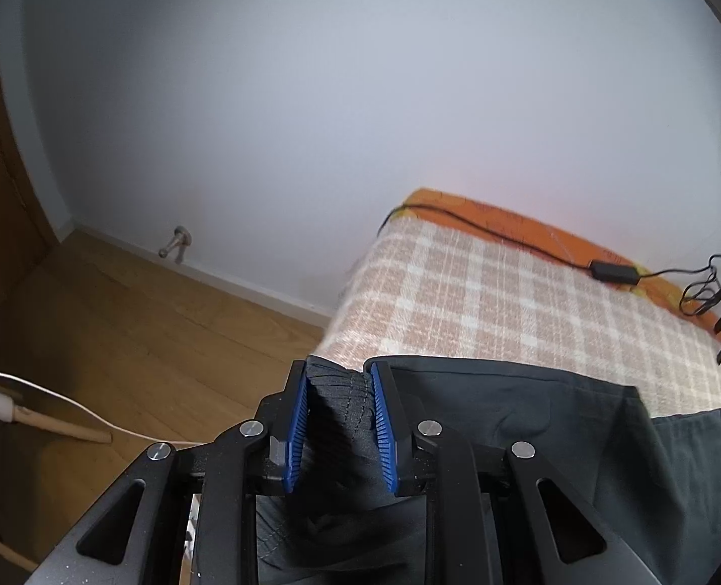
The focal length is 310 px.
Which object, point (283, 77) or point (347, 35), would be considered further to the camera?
point (283, 77)

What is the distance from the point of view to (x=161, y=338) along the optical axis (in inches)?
22.15

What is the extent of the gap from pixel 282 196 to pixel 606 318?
0.433 meters

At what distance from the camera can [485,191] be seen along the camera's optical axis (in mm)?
315

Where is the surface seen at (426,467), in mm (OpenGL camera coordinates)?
(16, -42, -65)

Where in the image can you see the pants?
[522, 433]

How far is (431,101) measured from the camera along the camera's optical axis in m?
0.266

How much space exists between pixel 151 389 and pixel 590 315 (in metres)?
0.688

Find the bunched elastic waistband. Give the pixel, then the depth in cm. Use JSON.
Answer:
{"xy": [341, 408], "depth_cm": 10.4}

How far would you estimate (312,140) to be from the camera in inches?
13.63

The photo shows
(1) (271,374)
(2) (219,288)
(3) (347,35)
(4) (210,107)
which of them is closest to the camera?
(3) (347,35)

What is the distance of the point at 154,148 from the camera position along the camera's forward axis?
0.431 m

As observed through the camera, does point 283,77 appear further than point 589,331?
Yes

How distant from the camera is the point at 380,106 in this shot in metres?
0.288

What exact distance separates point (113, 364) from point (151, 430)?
195mm

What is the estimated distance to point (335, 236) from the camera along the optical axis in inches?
17.88

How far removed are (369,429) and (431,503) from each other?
0.159 feet

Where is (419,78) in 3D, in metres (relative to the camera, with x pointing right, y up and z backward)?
(0.063, 0.213, -0.252)

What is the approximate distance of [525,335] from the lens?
0.202 m
